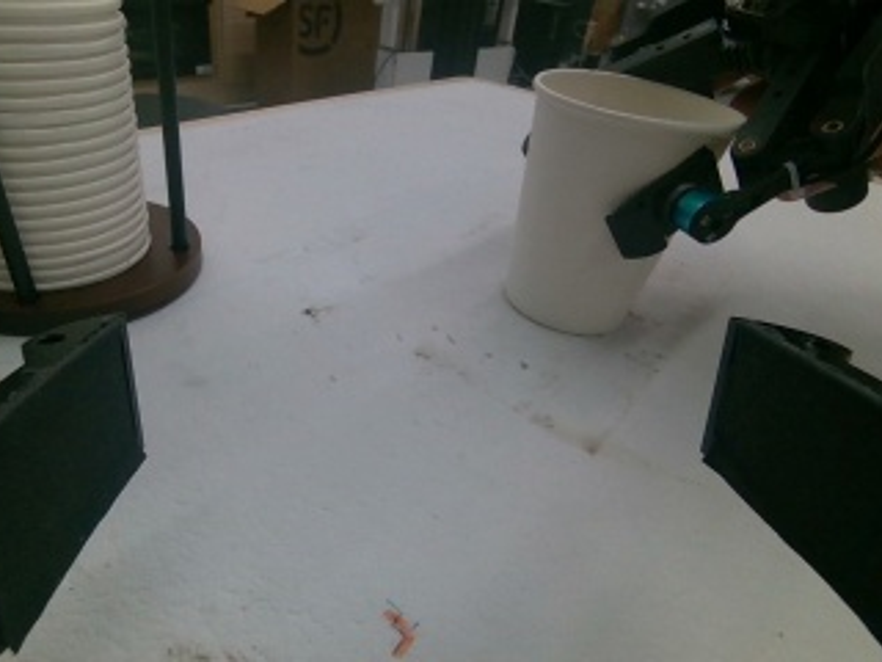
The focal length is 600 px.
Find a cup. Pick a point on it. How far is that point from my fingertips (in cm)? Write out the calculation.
Where the fingertips would meet: at (417, 370), depth ≈ 11.4 cm
Cup: at (621, 125), depth ≈ 19.5 cm
Ahead = object depth - fingertip depth = 19.5 - 11.4 = 8.1 cm
Right of the fingertips ≈ 7.4 cm
Down from the fingertips ≈ -7.5 cm
Straight-line distance = √(ahead² + right² + down²) = √(8.1² + 7.4² + (-7.5)²) = 13.3 cm
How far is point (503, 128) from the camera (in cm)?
51.7
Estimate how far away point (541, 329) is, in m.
0.252
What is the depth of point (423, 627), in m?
0.139
